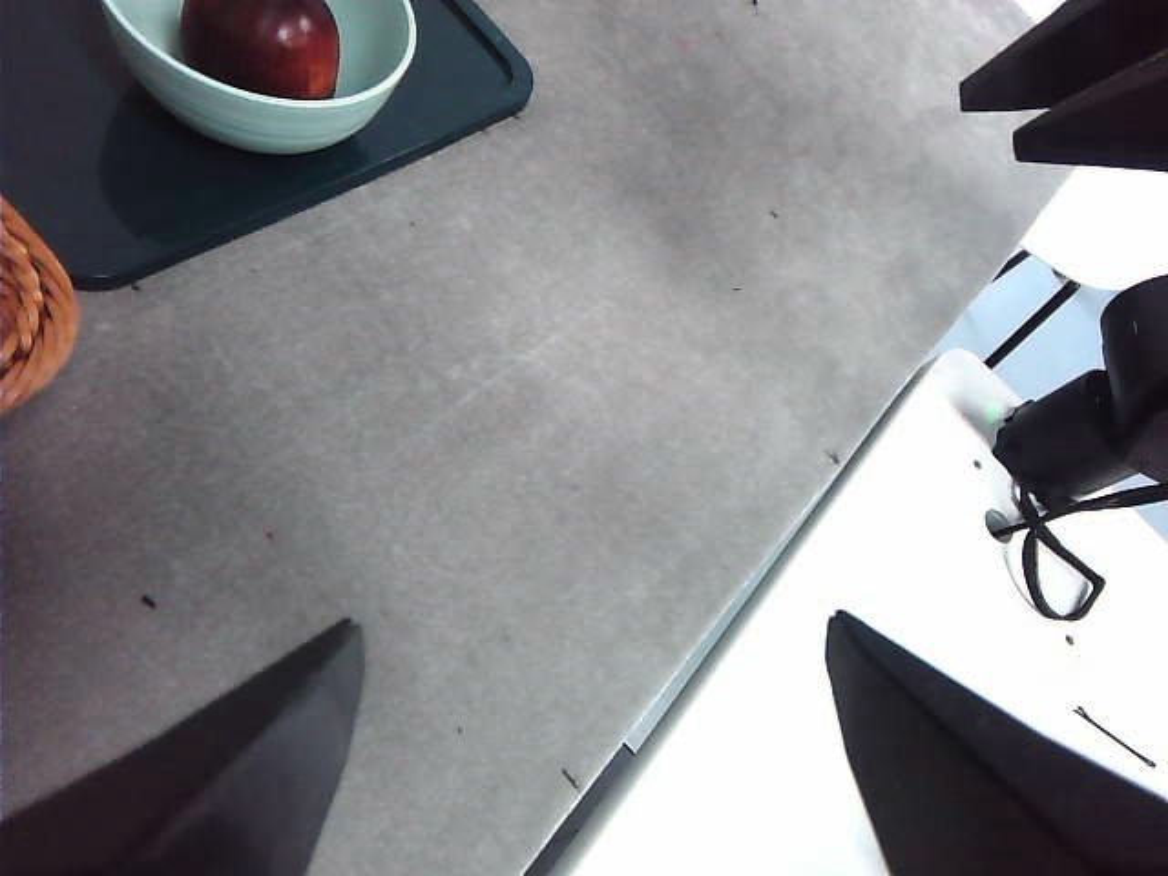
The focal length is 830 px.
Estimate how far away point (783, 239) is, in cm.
49.6
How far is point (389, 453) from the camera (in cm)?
33.2
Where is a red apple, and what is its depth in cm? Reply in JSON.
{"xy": [269, 46], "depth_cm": 32.3}
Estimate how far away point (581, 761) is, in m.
0.314
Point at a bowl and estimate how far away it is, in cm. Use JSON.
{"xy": [378, 28], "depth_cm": 36.6}
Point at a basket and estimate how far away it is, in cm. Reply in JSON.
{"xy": [39, 300], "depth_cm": 23.8}
